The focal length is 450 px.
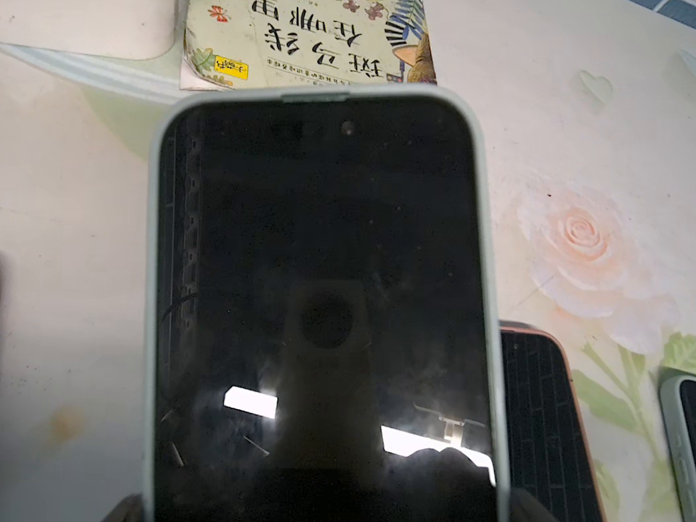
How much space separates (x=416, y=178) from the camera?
95 mm

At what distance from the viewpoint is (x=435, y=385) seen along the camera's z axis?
9.3cm

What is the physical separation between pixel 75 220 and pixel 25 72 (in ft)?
0.273

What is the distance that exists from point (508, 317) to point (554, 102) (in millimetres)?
194

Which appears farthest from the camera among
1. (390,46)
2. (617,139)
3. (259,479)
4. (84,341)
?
(617,139)

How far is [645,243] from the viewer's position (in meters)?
0.325

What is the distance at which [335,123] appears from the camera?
0.095 m

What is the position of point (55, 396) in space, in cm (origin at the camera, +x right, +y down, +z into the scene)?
(-11.2, 4.8, 16.5)

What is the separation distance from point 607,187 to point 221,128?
32.6cm

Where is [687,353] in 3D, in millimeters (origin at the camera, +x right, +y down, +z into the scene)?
(212, 54, 294)

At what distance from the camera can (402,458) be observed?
0.091 metres

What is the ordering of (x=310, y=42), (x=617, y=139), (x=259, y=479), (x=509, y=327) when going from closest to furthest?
(x=259, y=479) → (x=509, y=327) → (x=310, y=42) → (x=617, y=139)

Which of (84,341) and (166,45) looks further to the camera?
(166,45)

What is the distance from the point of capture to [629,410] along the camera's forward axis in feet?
0.848

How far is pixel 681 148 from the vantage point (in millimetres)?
397

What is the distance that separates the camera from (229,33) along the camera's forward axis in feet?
0.841

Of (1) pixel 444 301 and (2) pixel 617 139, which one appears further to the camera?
(2) pixel 617 139

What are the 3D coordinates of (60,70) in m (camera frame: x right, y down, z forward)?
(-0.148, -0.092, 0.218)

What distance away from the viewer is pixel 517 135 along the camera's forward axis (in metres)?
0.325

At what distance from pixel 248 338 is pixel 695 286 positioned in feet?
1.149

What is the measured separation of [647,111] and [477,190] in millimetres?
401

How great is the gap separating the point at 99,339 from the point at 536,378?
0.669 feet
